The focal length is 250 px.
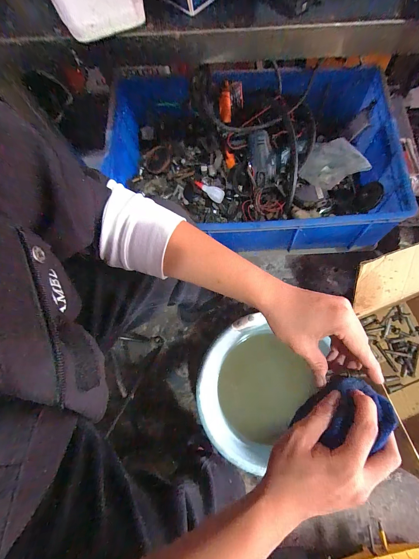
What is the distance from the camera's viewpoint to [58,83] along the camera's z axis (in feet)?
1.583

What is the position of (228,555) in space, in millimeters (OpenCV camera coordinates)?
(17, 240, 190)

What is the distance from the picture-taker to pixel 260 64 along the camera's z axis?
0.637 meters

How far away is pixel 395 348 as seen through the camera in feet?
2.303

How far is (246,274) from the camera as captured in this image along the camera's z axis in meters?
0.273

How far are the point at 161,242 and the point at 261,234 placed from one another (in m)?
0.345

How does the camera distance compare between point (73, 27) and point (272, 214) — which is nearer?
point (73, 27)

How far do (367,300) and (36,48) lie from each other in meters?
0.750

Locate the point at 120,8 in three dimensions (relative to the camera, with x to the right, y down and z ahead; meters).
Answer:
(-0.105, -0.336, 0.372)

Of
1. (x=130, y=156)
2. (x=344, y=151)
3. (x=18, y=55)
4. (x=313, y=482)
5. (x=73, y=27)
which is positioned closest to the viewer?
(x=313, y=482)

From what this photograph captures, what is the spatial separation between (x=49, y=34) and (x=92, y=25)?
75 millimetres

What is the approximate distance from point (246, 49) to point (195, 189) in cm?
36.3

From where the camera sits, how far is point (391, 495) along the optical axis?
1.886 ft

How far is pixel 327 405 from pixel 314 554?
2.143 feet

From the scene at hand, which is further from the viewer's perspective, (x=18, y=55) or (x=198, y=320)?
(x=198, y=320)

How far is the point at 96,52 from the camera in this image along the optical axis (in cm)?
40.5

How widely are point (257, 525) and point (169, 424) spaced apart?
60.7cm

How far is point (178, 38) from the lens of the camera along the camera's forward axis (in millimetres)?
388

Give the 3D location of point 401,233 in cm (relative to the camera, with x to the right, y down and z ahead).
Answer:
(62.5, -14.2, 74.2)

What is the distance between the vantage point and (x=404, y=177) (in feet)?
1.845

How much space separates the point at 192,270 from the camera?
29.7 cm

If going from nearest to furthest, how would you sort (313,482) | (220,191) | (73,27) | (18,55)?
(313,482) < (73,27) < (18,55) < (220,191)

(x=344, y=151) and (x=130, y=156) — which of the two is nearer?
(x=344, y=151)
